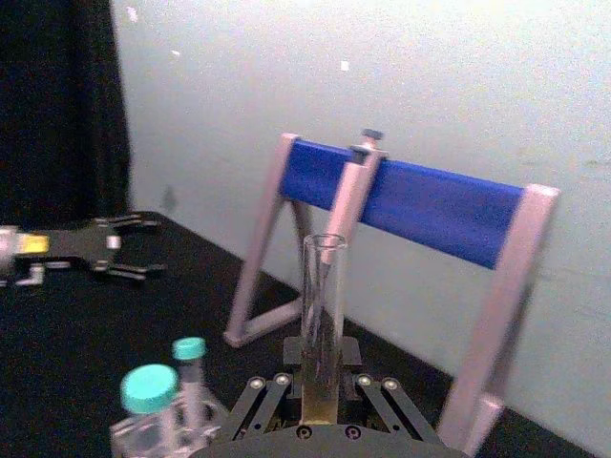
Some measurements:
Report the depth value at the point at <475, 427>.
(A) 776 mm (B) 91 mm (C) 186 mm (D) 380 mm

D

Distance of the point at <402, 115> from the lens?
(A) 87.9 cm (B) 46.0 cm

B

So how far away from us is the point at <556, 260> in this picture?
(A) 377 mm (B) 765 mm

A

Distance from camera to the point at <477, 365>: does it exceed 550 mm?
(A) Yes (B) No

B

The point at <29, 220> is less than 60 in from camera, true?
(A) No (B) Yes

B

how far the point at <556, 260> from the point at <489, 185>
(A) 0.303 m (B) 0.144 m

B

